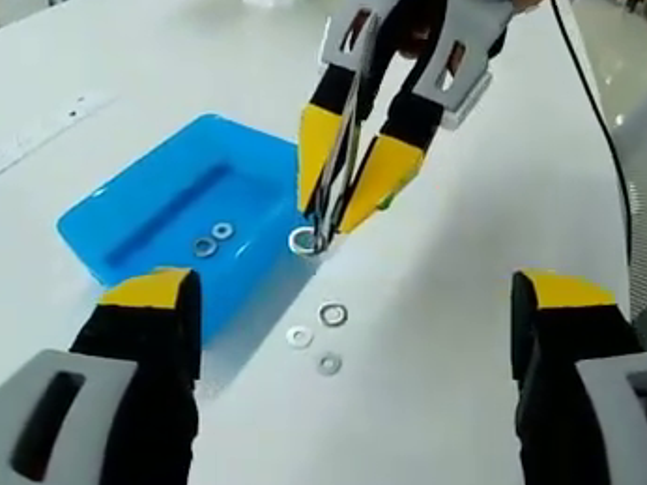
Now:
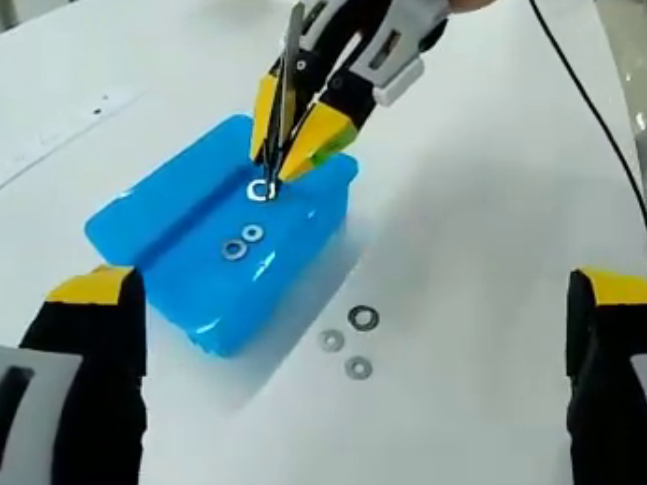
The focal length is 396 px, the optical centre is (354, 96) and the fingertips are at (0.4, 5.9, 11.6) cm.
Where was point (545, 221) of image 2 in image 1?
[516, 221]
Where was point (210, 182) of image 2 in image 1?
[182, 181]
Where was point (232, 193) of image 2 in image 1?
[205, 192]
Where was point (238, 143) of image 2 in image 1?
[213, 143]
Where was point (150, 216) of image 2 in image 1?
[122, 214]
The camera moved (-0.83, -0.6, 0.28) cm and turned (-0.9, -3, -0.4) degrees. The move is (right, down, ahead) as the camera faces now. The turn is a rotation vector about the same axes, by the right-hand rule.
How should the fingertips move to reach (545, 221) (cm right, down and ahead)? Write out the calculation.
In image 1: (516, 221)
Lens distortion: too large to triangulate
Depth ≈ 29.6 cm
Right of the camera ≈ 16.2 cm
Down from the camera ≈ 10.6 cm
Offset = (right, down, depth) - fingertips = (16.2, 10.6, 29.6) - (0.4, 5.9, 11.6) = (15.8, 4.7, 18.0) cm
Between the fingers? no
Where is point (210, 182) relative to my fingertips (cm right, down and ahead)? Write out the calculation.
In image 1: (182, 181)
Lens distortion: too large to triangulate
Depth ≈ 30.7 cm
Right of the camera ≈ -11.9 cm
Down from the camera ≈ 7.1 cm
Offset = (right, down, depth) - fingertips = (-11.9, 7.1, 30.7) - (0.4, 5.9, 11.6) = (-12.3, 1.2, 19.1) cm
Between the fingers? no
